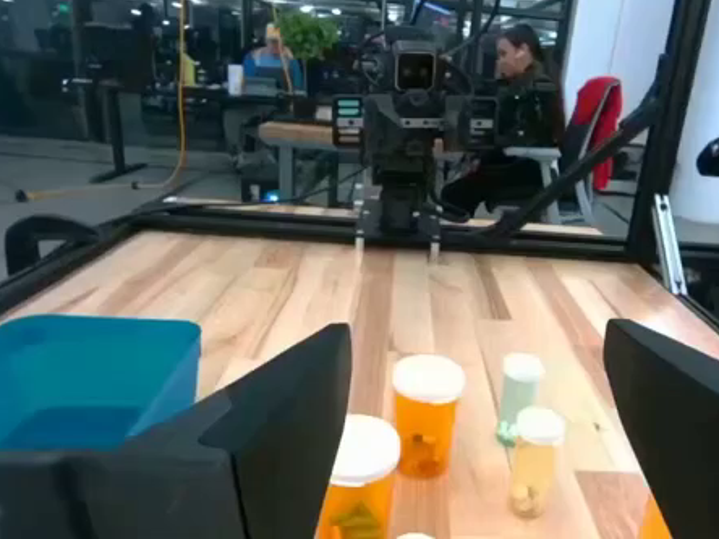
distance from camera to the blue bin at [63, 382], in inches? No need to be exact.
15 inches
Give the lateral move that would center the gripper on the blue bin at [63, 382]. (in inches) No need to be exact.
11 inches left
